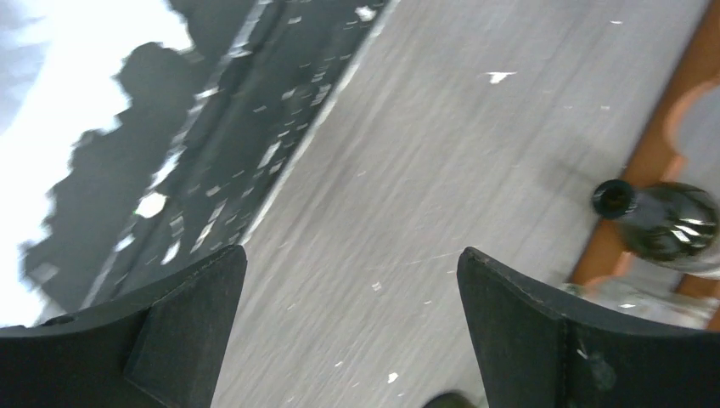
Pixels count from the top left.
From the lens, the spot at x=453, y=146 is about 28.6 cm away.
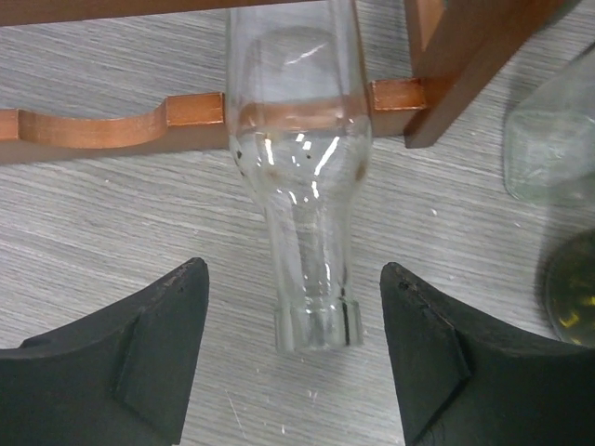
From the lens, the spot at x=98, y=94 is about 23.2 cm away.
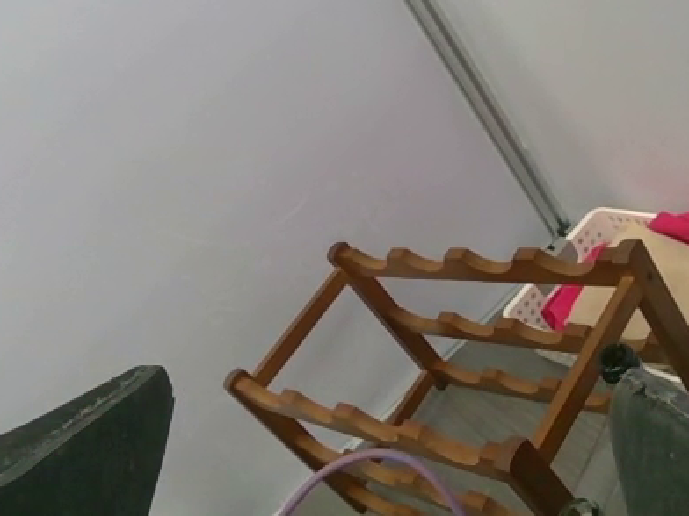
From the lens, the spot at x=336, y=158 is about 105.7 cm away.
